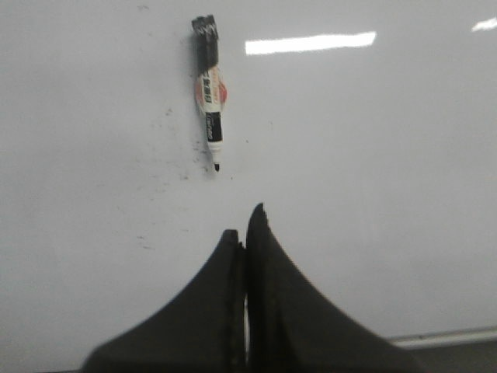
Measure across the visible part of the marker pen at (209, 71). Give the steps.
Physical size ≈ 13.5 cm
Endpoints: (207, 16), (214, 166)
Size in the image = √((214 - 207)² + (166 - 16)²) = 150 px
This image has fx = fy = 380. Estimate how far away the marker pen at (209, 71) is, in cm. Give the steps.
Distance = focal length × physical size / size in the image = 380 × 13.5 / 150 = 34.2 cm
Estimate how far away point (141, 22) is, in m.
0.348
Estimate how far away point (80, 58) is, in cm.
35.3
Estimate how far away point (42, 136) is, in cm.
37.1
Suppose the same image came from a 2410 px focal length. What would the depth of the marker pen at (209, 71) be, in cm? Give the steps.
Distance = focal length × physical size / size in the image = 2410 × 13.5 / 150 = 216.9 cm
